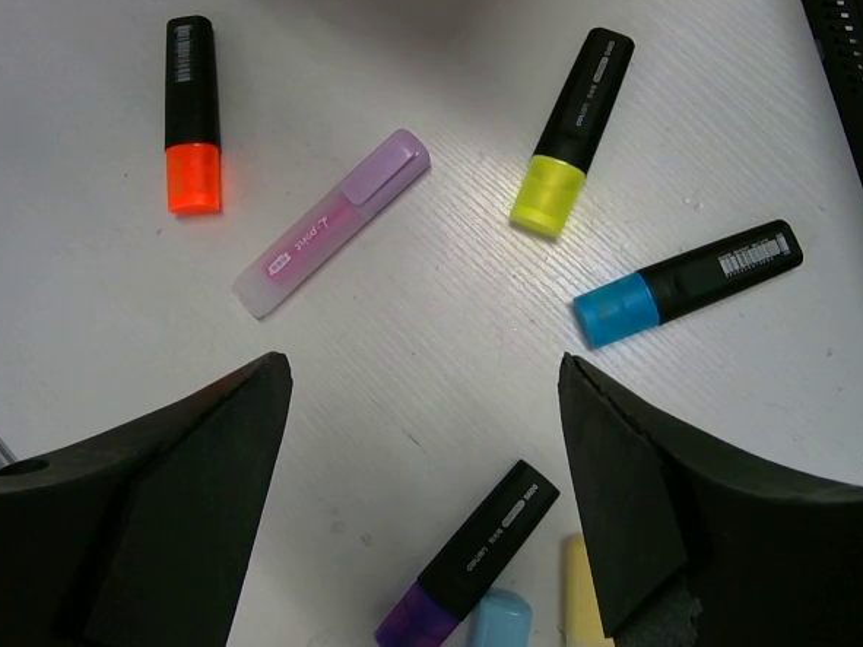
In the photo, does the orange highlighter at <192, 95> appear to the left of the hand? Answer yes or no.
Yes
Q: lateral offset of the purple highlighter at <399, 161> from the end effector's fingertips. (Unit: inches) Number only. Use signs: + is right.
-0.7
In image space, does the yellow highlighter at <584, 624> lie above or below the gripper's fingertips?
Below
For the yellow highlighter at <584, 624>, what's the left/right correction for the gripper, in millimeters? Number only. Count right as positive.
+67
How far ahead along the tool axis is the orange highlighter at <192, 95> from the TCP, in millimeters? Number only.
184
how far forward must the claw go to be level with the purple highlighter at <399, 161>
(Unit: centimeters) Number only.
14.7
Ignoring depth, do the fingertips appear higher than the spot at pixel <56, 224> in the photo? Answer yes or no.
No
